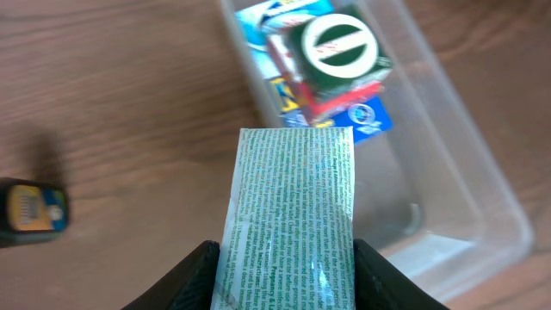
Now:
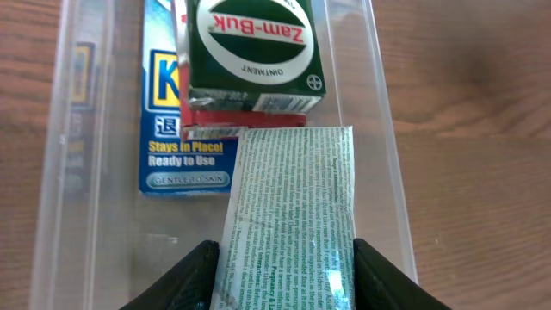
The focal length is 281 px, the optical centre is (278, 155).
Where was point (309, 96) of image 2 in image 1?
[383, 71]
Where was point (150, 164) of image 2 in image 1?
hidden
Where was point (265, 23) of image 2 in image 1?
[342, 40]
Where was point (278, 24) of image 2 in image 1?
[348, 37]
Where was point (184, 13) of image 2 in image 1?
[286, 52]
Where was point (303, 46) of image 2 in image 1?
[367, 43]
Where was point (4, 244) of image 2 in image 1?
hidden
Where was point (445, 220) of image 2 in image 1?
[504, 113]
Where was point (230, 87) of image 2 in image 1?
[339, 84]
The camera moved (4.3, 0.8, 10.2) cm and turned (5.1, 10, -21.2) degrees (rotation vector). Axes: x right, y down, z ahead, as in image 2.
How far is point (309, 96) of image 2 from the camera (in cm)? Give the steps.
In image 1: (383, 71)
Lens distortion: small
Without the rotation = (383, 71) rotated by (-5.1, -10, 21.2) degrees = (347, 133)
Parallax in x = 347 - 309 = 38 px
Pixels from centre = 347 - 278 = 69 px
Depth = (focal length · move right - pixels from centre · move ahead) / parallax = (281 · 4.3 - 69 · 10.2) / 38 = (1208.3 - 703.8) / 38 = 504.5 / 38 = 13.3 cm
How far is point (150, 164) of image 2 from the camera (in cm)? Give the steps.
In image 1: hidden, so can't triangulate
Depth ≈ 15.7 cm
